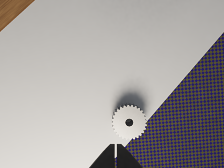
Estimate depth: the gear located at column 130, row 126.
[A] 21.4 cm [B] 42.7 cm
[A]
How far back from the lens is point column 65, row 89?
[A] 46.3 cm [B] 23.3 cm [C] 5.9 cm [D] 11.7 cm
[B]
distance camera point column 126, row 129
[A] 9.8 cm [B] 21.4 cm
[B]
Depth to point column 100, row 37, please.
[A] 68.5 cm [B] 47.6 cm [C] 33.1 cm [D] 23.0 cm
[D]
